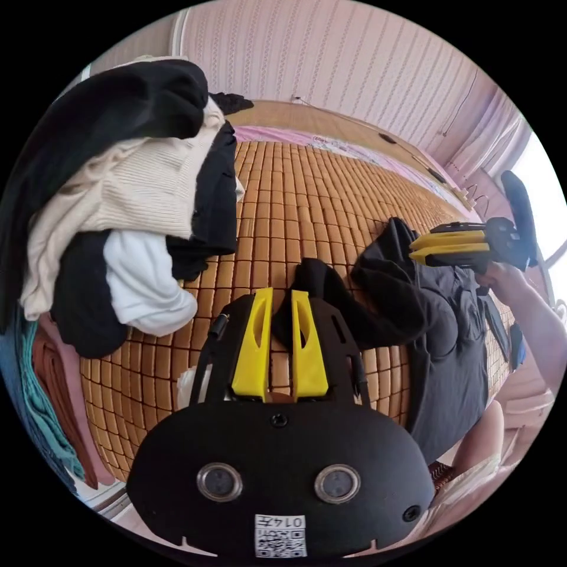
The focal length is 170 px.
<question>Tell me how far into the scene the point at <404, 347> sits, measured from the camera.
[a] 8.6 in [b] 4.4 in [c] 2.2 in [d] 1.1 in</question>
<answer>[a]</answer>
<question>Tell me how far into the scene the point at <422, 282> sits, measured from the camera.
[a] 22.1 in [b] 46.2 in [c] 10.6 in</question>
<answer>[c]</answer>
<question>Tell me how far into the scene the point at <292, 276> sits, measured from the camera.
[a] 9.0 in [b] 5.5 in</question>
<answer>[a]</answer>
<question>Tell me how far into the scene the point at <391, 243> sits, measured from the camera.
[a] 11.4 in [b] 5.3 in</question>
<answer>[a]</answer>
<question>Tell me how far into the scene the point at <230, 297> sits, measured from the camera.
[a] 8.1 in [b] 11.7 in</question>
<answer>[a]</answer>
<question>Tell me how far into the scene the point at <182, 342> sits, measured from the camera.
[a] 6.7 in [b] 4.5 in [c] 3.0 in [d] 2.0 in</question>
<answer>[a]</answer>
